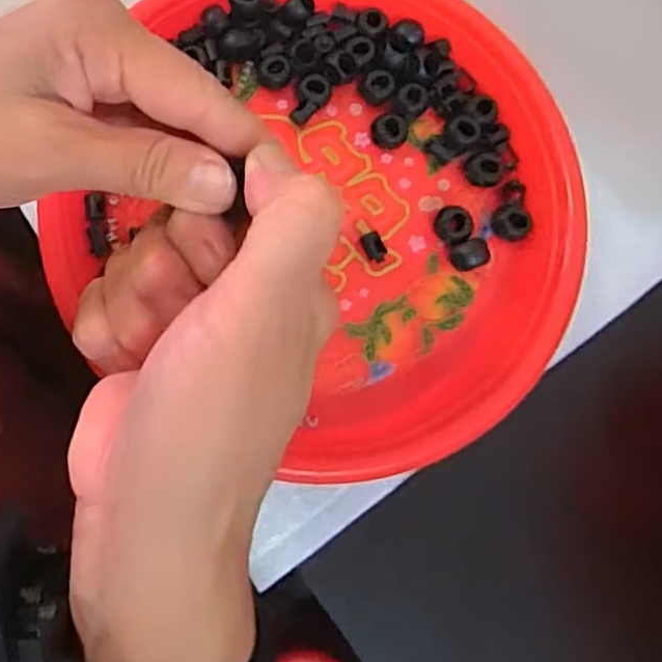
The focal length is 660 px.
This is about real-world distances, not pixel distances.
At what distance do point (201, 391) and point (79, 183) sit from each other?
67 mm

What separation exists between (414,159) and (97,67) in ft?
0.65

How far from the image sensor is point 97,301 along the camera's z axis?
0.651ft

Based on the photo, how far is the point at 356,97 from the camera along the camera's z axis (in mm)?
321

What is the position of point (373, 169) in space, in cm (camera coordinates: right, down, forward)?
(2.0, -8.2, 32.5)

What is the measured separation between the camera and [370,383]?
1.048 feet

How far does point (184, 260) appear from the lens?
18.7cm

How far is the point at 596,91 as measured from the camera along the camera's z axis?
354mm

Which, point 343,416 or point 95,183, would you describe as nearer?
point 95,183

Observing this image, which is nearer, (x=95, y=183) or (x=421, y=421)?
(x=95, y=183)

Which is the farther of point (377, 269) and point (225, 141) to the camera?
point (377, 269)

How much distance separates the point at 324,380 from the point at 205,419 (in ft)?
0.51

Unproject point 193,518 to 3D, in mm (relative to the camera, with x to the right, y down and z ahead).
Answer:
(-35, 43, 169)

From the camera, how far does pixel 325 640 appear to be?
0.62 meters

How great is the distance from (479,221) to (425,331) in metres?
0.06

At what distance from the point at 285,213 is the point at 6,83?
8.3cm

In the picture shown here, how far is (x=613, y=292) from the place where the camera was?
0.35 m

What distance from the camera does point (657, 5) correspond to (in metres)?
0.33

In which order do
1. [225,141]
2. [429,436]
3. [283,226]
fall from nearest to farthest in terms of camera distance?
[283,226] → [225,141] → [429,436]

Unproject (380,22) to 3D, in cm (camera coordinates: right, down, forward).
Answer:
(2.6, -15.8, 31.9)

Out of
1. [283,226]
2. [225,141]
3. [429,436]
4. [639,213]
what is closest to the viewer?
[283,226]

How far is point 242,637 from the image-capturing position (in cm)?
18.1

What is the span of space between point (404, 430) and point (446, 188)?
116 mm
